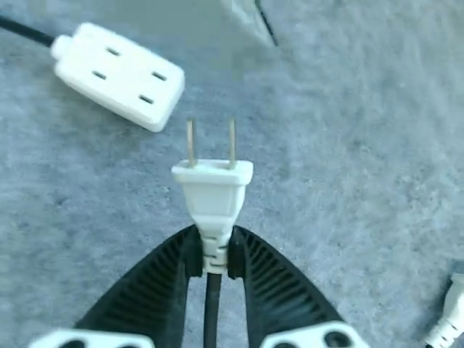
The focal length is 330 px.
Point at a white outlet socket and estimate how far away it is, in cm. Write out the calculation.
Location: (119, 72)
Edges: (56, 40), (174, 104)
Span in pixels = sqrt((174 - 56)^2 + (104 - 40)^2) = 134 px
Actual span ≈ 5.7 cm
Depth = focal length * actual span / span in pixels = 330 * 5.7 / 134 = 14.0 cm
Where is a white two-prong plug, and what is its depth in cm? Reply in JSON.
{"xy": [212, 185], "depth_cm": 11.0}
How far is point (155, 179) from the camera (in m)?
0.157
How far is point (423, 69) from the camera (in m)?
0.183
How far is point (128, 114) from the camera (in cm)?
14.2
